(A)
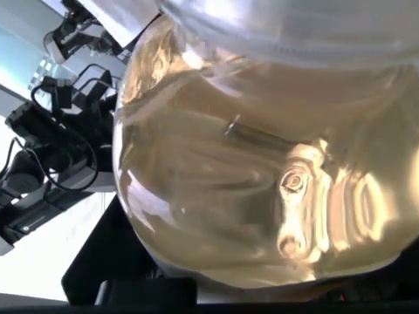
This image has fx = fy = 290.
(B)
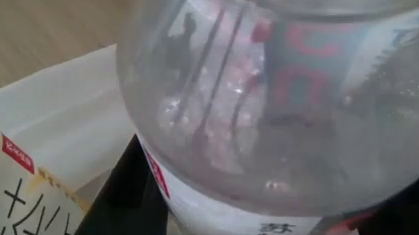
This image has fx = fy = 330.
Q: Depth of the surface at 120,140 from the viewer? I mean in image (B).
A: 8.0 inches from the camera.
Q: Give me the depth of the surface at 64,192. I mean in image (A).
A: Depth: 24.4 inches.
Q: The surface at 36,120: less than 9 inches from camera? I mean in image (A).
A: nope
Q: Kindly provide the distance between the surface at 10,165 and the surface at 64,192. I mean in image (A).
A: Roughly 4.6 inches in a straight line.
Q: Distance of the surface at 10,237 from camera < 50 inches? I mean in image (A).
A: yep
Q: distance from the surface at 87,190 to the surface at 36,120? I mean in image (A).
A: Close to 6.8 inches.
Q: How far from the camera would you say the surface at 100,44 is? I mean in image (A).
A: About 76.2 inches from the camera.
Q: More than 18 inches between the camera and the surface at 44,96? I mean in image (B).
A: nope
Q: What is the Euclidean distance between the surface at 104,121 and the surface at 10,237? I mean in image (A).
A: Best guess: 14.3 inches.
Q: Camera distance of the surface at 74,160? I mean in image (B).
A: 7.6 inches or so.
